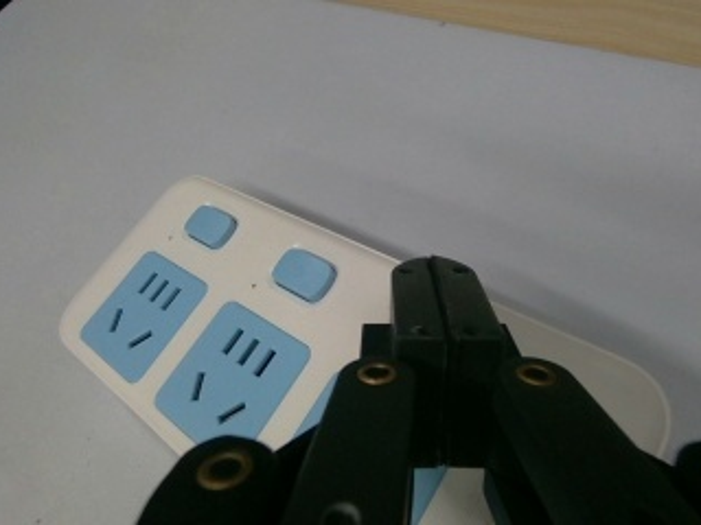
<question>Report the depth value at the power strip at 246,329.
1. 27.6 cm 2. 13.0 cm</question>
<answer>2</answer>
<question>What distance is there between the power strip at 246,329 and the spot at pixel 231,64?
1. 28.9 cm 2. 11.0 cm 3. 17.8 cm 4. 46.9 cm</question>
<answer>3</answer>
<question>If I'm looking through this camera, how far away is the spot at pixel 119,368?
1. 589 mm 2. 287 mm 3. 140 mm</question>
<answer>3</answer>
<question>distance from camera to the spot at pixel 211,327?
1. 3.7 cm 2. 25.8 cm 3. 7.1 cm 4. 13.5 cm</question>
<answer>4</answer>
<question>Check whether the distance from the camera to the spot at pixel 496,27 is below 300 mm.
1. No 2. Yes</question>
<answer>2</answer>
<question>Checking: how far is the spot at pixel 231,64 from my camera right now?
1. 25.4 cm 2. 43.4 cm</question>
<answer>1</answer>
